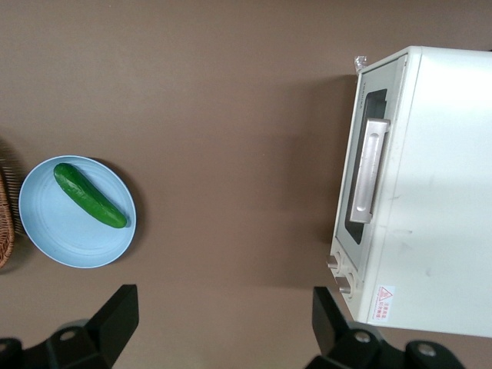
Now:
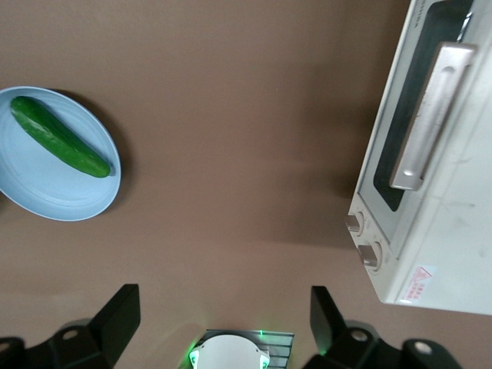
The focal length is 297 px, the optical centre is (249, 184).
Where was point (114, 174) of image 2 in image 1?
[129, 225]
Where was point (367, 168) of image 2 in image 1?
[340, 215]
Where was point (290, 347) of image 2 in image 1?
out of view
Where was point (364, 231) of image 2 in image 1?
[341, 267]
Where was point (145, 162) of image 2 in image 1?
[156, 215]
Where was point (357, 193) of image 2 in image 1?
[334, 237]
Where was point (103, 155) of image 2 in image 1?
[122, 209]
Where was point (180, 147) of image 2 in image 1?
[186, 202]
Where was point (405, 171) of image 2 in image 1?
[357, 208]
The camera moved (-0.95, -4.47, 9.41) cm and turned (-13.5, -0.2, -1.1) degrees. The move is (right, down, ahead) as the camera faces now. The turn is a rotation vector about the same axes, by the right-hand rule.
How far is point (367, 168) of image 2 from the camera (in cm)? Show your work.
Same point in image 1: (340, 215)
Lens distortion: small
Without the rotation = (340, 215) rotated by (13.5, 0.2, 1.1) degrees = (341, 146)
Shift in x = 341 - 367 = -26 px
Pixels from centre = 341 - 249 = 92 px
Depth = (focal length * move right - pixels from centre * move ahead) / shift = (297 * (-0.95) - 92 * 9.41) / (-26) = (-282.15 - 865.72) / (-26) = -1147.87 / (-26) = 44.1 cm
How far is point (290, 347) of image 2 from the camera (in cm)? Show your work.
Same point in image 1: out of view, so can't triangulate
Depth by eye: about 69.3 cm
